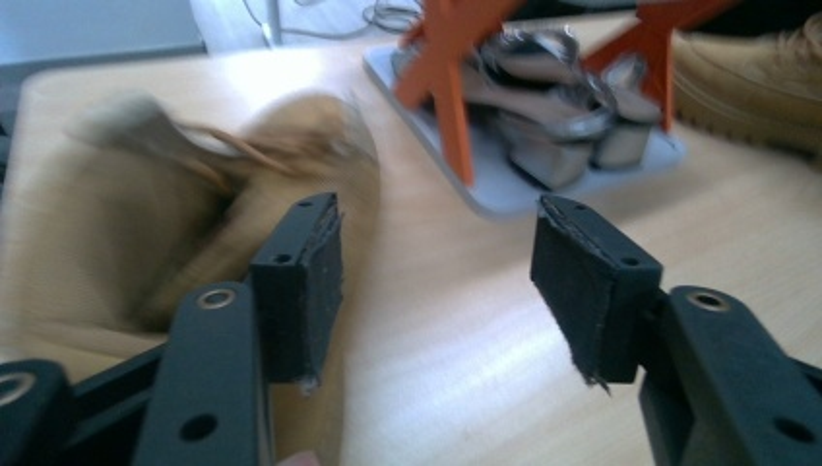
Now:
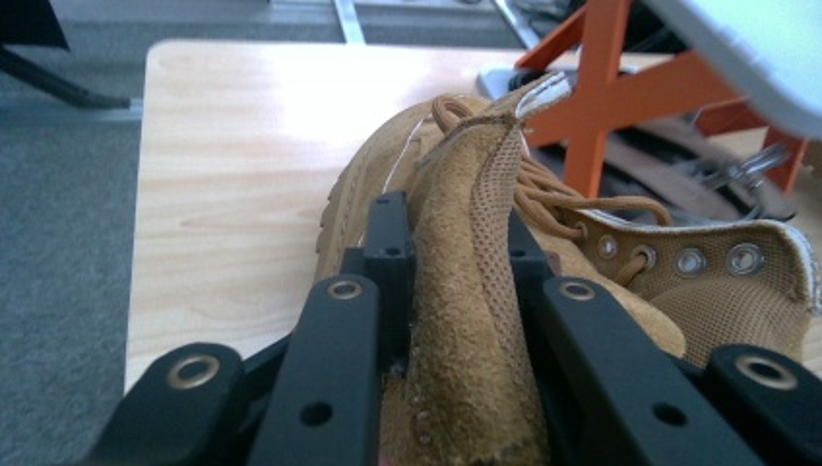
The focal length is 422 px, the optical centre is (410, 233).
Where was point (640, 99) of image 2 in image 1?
[468, 20]
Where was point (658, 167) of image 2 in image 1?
[527, 96]
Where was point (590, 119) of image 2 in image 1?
[441, 56]
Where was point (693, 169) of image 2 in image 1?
[561, 92]
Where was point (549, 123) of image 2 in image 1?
[416, 75]
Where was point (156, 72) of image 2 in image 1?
[33, 100]
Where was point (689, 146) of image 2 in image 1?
[565, 79]
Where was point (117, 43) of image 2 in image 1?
hidden
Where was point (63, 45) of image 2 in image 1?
out of view
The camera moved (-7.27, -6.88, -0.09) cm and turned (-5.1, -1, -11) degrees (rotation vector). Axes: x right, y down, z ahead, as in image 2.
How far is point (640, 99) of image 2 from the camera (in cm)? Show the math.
Same point in image 1: (468, 20)
Lens distortion: small
With the camera's turn undone = (468, 20) rotated by (5.1, 1, 11) degrees = (524, -13)
Disparity in x = 524 - 640 = -116 px
Pixels from centre = 524 - 410 = 114 px
Depth = (focal length · move right - pixels from centre · move ahead) / disparity = (422 · (-7.27) - 114 · (-0.09)) / (-116) = (-3067.94 - (-10.26)) / (-116) = -3057.68 / (-116) = 26.4 cm
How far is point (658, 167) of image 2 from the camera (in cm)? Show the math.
Same point in image 1: (527, 96)
Lens distortion: small
With the camera's turn undone = (527, 96) rotated by (5.1, 1, 11) degrees = (567, 79)
Disparity in x = 567 - 658 = -91 px
Pixels from centre = 567 - 410 = 157 px
Depth = (focal length · move right - pixels from centre · move ahead) / disparity = (422 · (-7.27) - 157 · (-0.09)) / (-91) = (-3067.94 - (-14.13)) / (-91) = -3053.81 / (-91) = 33.6 cm
